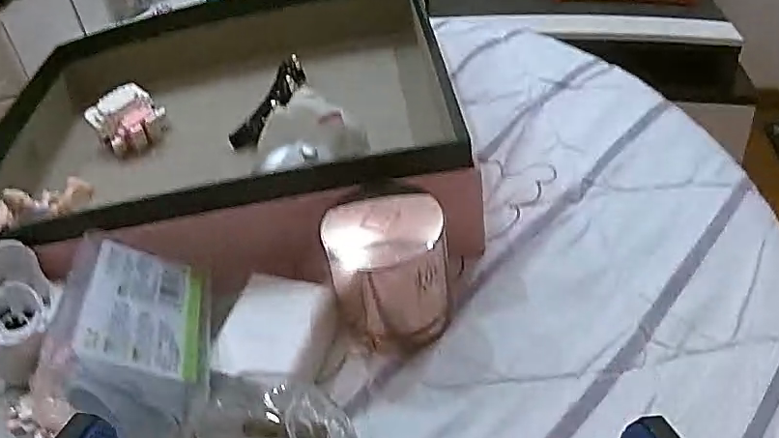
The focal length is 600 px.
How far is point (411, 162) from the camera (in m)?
0.23
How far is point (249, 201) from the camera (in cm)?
23.7
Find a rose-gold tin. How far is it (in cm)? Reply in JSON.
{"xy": [384, 247], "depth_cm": 20.9}
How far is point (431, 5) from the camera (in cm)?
120.3
